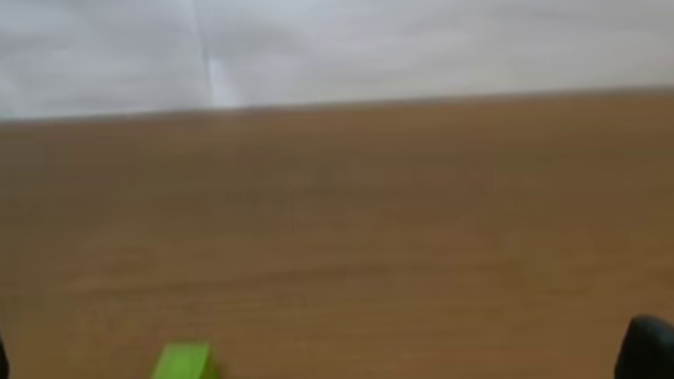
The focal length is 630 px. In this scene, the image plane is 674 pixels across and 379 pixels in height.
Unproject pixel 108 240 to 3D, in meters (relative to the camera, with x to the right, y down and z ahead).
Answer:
(-0.183, 0.040, 0.496)

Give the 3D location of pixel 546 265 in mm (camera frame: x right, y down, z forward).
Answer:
(138, 50, 425)

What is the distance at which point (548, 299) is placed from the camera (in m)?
0.40

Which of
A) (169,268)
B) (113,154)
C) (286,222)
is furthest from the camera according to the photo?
(113,154)

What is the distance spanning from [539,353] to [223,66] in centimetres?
44.7

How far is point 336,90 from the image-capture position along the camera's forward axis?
670mm

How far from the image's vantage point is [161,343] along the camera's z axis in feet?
1.29

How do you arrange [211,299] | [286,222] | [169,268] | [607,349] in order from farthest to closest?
[286,222]
[169,268]
[211,299]
[607,349]

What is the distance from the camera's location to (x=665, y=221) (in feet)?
1.49

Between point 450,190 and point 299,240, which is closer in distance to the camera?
point 299,240

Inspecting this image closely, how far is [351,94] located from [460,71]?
11.6 centimetres

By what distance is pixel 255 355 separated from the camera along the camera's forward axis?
0.38 metres

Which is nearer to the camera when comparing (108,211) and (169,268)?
(169,268)

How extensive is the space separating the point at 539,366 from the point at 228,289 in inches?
7.98

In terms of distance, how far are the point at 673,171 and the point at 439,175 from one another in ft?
0.60

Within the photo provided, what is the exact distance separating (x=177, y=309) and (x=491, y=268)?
0.693ft

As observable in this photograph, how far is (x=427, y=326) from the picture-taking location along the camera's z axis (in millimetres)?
387

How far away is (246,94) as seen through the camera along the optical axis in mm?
683

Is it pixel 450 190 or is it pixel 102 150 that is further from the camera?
pixel 102 150

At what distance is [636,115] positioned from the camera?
0.59m

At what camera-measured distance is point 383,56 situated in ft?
2.11

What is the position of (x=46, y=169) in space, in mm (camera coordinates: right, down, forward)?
(-290, -20, 611)

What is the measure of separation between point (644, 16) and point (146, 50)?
19.80 inches
